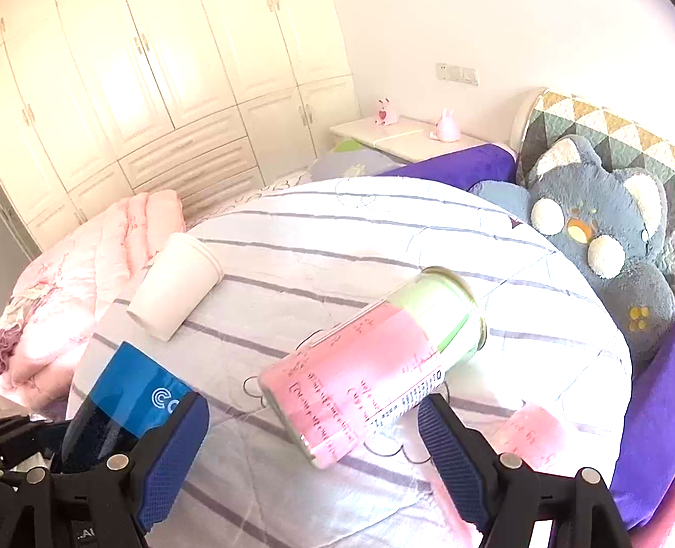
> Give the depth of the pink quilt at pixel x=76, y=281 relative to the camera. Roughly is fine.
Around 78 cm.
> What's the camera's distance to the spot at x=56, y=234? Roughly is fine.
I'd estimate 146 cm.
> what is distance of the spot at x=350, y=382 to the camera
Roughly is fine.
About 15 cm.
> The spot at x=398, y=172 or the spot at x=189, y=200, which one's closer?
Going with the spot at x=398, y=172.
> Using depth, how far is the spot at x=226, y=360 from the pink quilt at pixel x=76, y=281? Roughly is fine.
Looks like 93 cm.
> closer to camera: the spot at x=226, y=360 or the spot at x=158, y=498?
That's the spot at x=158, y=498.
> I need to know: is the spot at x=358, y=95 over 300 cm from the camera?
nope
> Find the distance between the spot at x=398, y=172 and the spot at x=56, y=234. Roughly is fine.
208 cm
